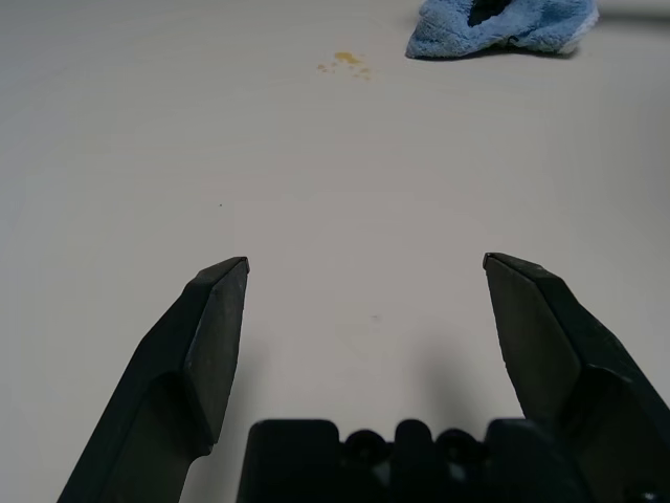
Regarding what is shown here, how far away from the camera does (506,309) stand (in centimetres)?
10.7

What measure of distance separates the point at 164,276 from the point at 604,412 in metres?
0.18

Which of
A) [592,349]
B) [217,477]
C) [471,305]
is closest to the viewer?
[592,349]

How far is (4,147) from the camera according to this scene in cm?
28.0

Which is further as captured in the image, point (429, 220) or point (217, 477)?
point (429, 220)

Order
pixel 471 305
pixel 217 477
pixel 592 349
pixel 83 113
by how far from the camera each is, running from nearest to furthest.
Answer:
pixel 592 349 → pixel 217 477 → pixel 471 305 → pixel 83 113

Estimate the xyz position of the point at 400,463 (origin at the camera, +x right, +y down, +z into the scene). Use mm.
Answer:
(9, 30, 58)

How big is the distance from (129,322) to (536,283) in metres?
0.16

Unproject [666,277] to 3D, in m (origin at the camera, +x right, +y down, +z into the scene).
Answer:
(0.155, 0.010, 0.191)

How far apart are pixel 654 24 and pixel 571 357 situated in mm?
479

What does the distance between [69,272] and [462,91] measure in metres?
0.29

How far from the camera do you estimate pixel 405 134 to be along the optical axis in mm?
280

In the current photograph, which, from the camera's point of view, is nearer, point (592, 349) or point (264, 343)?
point (592, 349)

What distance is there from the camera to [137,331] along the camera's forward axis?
177 mm

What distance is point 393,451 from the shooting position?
6.1 centimetres

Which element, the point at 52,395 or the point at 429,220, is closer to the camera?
the point at 52,395

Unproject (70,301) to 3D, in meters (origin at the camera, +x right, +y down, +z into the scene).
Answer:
(-0.123, 0.022, 0.189)

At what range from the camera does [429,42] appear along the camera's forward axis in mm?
365

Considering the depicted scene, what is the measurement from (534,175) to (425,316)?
0.13 meters

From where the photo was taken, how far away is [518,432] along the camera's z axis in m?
0.06

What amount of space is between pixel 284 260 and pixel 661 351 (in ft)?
0.54

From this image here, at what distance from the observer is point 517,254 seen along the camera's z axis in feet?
0.67

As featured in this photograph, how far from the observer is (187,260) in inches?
8.10
